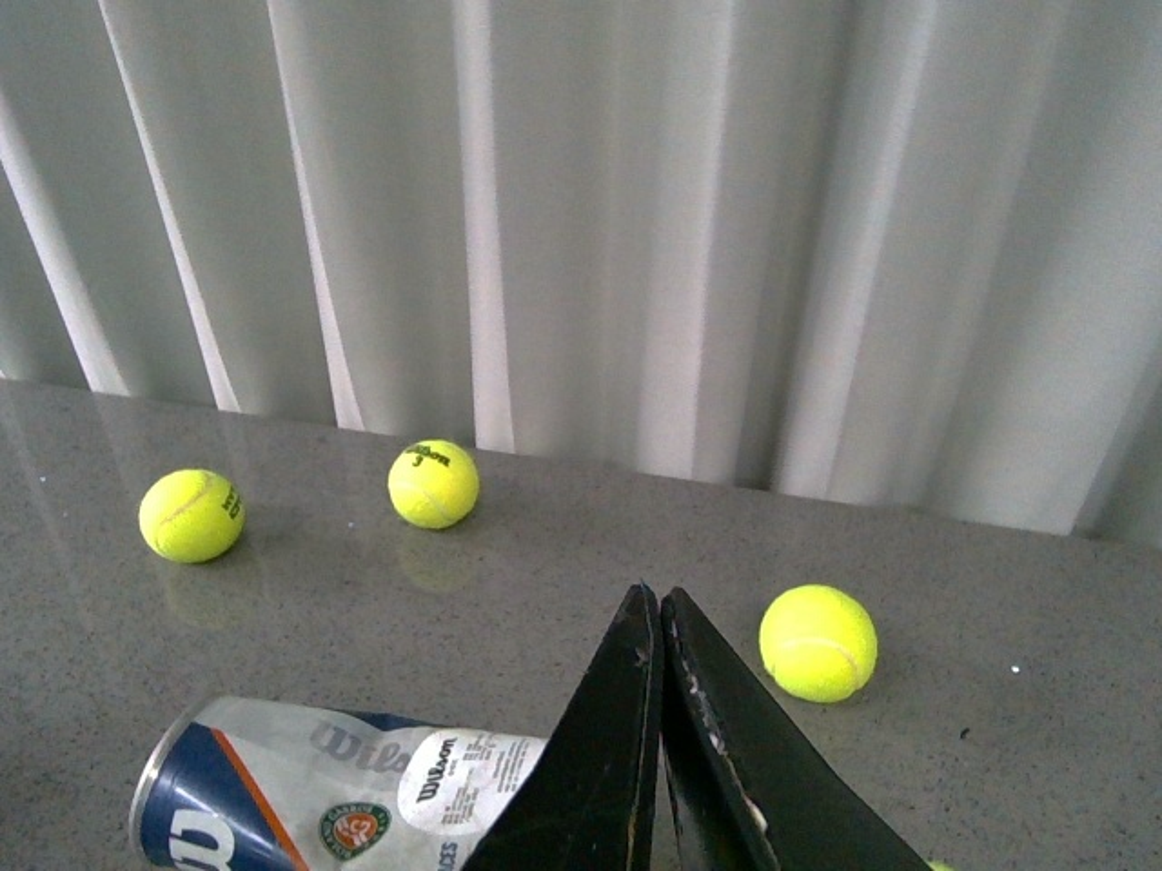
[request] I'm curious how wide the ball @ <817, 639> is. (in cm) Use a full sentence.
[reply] The width across the ball @ <817, 639> works out to 6.8 centimetres.
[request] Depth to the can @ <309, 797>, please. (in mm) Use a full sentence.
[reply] The distance from the camera to the can @ <309, 797> is 270 millimetres.
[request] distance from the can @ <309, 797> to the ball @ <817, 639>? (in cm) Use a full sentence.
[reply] In the real scene, the can @ <309, 797> and the ball @ <817, 639> are separated by 27.5 centimetres, point to point.
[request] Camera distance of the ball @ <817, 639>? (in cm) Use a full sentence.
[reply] From the lens, the ball @ <817, 639> is about 40.9 centimetres away.
